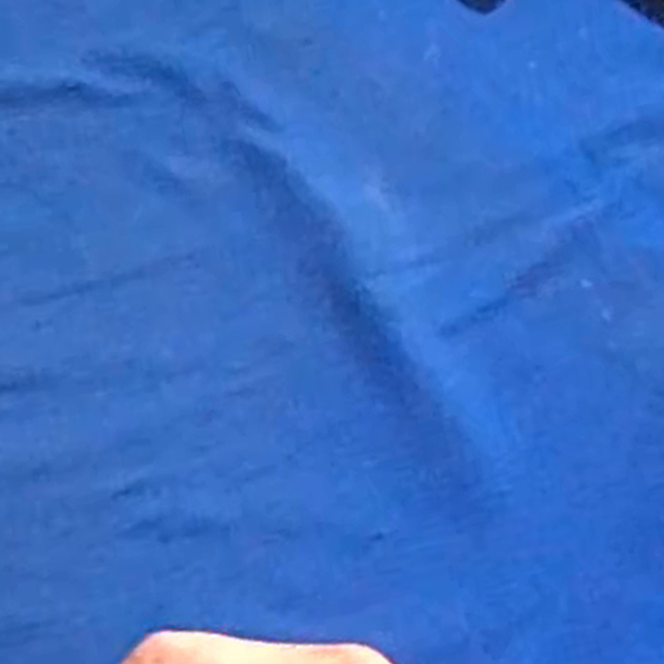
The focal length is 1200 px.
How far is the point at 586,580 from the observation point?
37.7 centimetres

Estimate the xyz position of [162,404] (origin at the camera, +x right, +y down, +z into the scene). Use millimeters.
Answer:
(-56, 24, 403)

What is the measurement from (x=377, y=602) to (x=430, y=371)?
7.7cm

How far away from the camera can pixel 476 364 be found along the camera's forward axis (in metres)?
0.40

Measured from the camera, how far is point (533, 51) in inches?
18.37

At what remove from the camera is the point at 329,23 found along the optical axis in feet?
1.54

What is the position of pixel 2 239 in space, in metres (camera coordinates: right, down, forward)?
(-0.116, -0.033, 0.423)

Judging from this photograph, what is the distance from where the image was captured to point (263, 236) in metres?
0.43

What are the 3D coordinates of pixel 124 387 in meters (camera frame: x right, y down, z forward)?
(-0.069, 0.019, 0.405)

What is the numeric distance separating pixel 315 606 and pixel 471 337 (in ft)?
0.34

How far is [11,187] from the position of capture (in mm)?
433

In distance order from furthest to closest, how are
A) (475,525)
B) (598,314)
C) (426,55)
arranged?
(426,55) > (598,314) > (475,525)

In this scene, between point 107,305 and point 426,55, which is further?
point 426,55

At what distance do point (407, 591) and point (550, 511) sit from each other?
5.2 cm

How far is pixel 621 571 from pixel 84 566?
167mm

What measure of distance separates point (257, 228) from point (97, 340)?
6.8 centimetres

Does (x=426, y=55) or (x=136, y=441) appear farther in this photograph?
(x=426, y=55)

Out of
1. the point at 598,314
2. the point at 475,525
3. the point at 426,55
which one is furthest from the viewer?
the point at 426,55

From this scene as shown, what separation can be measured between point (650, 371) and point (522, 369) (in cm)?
4.4

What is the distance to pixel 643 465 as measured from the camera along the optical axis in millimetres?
396

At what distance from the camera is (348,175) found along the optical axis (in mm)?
433

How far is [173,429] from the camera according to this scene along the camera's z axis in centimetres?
39.8
